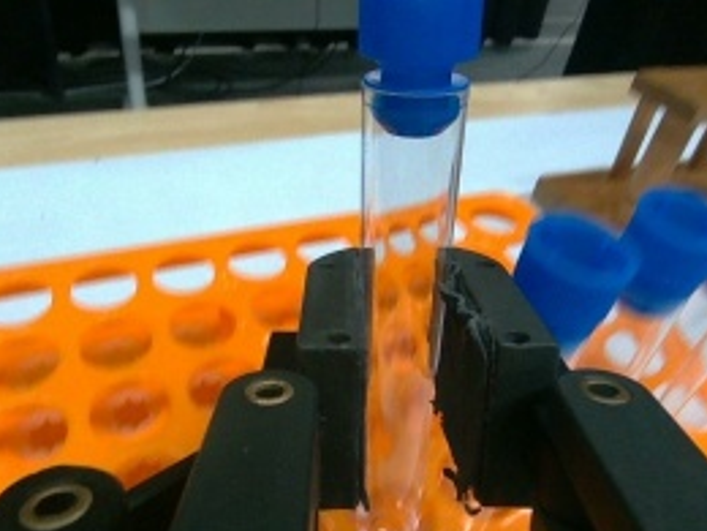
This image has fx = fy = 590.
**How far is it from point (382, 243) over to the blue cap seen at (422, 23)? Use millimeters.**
roughly 26 millimeters

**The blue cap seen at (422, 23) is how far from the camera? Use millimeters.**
Roughly 63 millimeters.

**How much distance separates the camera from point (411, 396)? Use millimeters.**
It's about 86 millimeters away.

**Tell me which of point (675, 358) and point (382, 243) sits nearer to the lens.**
Point (382, 243) is closer.

